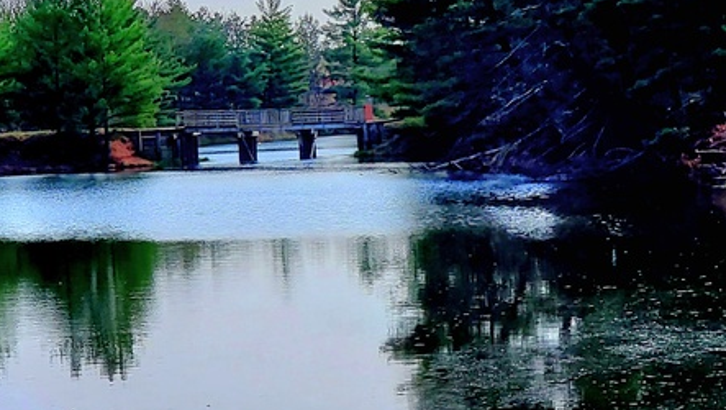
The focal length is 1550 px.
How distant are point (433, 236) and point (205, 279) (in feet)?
25.0

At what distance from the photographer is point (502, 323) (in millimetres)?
22316

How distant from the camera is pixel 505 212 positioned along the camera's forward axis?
41.7m

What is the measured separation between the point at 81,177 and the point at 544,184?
32.1 meters

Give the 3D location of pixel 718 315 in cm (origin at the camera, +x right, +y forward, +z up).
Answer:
(496, 2134, -155)

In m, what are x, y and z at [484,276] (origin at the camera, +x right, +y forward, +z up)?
(2.20, 28.04, -1.29)

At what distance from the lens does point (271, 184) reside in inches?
2474

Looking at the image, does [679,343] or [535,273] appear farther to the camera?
[535,273]

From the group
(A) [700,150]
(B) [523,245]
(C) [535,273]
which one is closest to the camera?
(C) [535,273]

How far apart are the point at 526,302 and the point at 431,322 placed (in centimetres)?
204

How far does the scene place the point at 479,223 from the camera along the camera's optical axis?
126 feet

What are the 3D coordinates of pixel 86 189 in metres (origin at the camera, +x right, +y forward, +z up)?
(-11.47, 65.32, 0.66)

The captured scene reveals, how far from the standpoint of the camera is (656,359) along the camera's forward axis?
1836 centimetres

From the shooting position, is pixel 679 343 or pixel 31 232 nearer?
pixel 679 343

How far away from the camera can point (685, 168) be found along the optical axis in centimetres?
5229

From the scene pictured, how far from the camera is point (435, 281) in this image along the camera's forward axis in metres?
27.9

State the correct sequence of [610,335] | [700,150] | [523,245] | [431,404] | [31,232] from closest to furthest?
[431,404], [610,335], [523,245], [31,232], [700,150]

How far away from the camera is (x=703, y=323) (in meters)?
20.7

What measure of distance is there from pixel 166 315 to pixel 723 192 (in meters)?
23.4

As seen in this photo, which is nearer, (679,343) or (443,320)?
(679,343)

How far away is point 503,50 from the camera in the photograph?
64.7 metres

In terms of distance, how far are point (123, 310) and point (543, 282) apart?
7.03m

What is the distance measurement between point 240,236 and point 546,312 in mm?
16510
